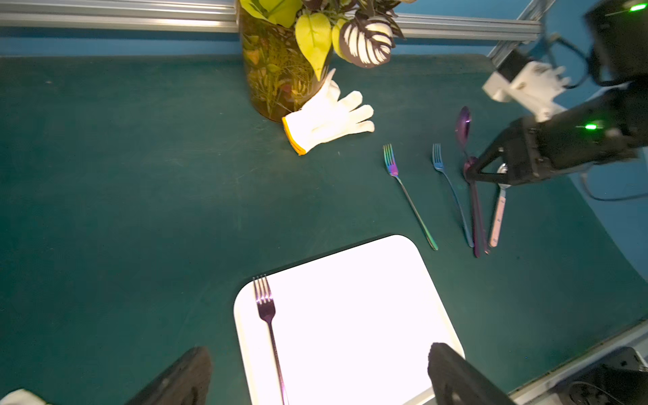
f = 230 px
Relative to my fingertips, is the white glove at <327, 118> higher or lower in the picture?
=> Higher
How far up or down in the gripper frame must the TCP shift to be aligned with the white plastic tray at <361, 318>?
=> Down 192 mm
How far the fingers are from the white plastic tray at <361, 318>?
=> 269 mm
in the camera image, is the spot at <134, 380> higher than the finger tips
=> No
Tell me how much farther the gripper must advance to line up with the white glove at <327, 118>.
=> 402 mm
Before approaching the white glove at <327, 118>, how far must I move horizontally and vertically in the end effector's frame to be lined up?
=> Right 15 mm, up 50 mm
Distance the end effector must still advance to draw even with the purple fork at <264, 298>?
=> 174 mm
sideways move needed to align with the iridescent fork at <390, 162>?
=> Right 139 mm
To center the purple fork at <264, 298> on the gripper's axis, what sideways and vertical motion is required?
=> Left 78 mm, down 151 mm
